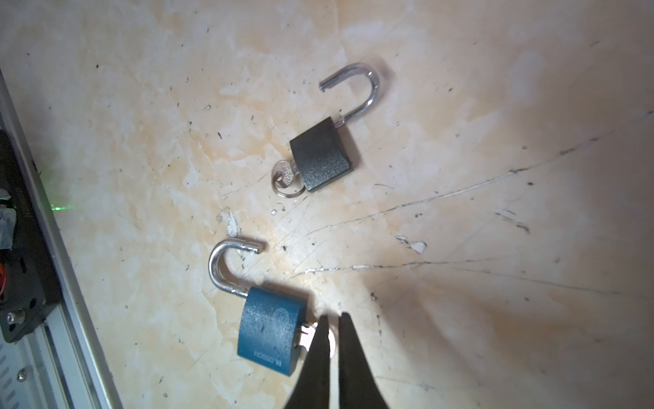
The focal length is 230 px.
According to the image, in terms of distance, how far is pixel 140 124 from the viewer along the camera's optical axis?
7.40 inches

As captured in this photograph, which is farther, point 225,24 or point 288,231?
point 225,24

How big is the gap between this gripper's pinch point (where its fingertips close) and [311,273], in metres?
0.045

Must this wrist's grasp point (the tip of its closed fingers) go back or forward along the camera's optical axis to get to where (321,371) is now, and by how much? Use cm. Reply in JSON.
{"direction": "back", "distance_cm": 2.8}

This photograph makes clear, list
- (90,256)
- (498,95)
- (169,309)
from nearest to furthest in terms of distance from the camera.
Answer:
(498,95)
(169,309)
(90,256)

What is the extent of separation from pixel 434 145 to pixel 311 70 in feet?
0.285

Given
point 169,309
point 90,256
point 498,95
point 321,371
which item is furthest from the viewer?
point 90,256

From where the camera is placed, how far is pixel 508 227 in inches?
4.32

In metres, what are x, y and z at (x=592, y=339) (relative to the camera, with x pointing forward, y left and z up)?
(0.098, -0.112, -0.056)

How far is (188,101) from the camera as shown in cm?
17.4

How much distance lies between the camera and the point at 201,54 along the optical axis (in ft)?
0.569

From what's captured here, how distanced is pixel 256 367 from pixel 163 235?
0.113m

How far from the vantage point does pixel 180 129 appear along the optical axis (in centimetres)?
17.5

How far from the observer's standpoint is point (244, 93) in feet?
0.524

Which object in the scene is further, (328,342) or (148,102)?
(148,102)

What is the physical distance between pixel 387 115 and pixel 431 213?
5.6 cm

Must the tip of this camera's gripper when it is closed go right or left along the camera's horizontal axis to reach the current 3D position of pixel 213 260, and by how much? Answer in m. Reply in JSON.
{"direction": "left", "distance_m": 0.079}

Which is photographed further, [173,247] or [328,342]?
[173,247]

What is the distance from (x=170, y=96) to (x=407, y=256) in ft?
0.672

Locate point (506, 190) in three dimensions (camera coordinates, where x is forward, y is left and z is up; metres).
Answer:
(0.111, -0.085, 0.005)

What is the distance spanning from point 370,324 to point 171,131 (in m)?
0.192

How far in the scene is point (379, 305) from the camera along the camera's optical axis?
125 millimetres

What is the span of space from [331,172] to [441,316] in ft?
0.292

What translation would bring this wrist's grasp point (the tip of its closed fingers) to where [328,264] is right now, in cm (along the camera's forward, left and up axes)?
(4.0, 0.0, 1.5)

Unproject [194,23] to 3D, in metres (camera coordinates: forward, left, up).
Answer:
(0.177, 0.106, 0.128)

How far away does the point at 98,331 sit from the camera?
0.188 metres

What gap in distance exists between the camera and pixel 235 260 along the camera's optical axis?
0.503 ft
